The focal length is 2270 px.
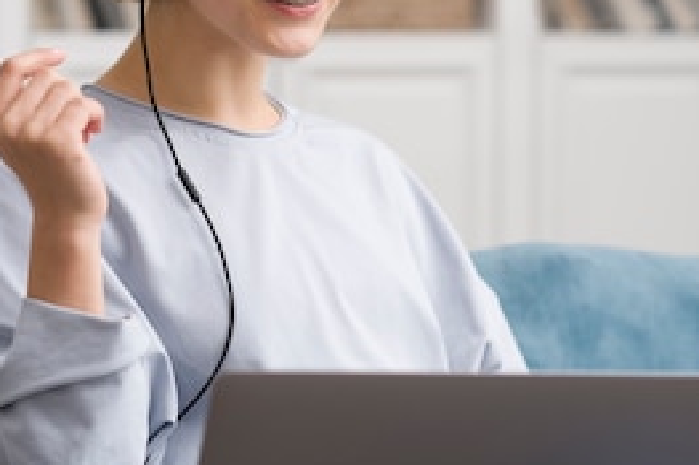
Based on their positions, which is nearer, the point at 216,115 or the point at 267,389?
the point at 267,389

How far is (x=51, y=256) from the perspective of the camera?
1.55 m

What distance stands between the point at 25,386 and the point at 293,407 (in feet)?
0.93

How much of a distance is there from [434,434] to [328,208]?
503 millimetres

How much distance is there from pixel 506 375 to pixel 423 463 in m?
0.08

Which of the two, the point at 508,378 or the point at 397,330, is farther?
the point at 397,330

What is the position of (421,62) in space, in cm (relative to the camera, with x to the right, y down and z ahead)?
(15, -35, 460)

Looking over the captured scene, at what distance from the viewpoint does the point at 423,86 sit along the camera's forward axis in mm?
4621

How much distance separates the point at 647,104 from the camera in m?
4.88

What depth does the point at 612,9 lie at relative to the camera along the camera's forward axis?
16.2 ft

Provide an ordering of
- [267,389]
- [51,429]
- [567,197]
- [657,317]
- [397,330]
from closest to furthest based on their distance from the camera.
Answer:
[267,389]
[51,429]
[397,330]
[657,317]
[567,197]

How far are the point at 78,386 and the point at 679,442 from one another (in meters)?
0.41

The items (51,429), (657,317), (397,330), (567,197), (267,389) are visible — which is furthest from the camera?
(567,197)

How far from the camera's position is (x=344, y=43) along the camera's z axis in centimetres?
449

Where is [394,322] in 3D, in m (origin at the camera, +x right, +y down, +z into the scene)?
(0.04, 0.07, 1.85)

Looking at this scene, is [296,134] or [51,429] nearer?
[51,429]

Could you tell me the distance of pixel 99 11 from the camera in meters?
4.42

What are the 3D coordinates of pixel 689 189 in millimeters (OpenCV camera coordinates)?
(741, -93, 4951)

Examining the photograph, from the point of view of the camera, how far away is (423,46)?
461 cm

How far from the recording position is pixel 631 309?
2.29 m

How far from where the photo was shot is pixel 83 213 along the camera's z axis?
5.07 feet

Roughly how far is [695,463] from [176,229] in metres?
0.48

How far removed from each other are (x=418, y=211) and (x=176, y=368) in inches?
13.0
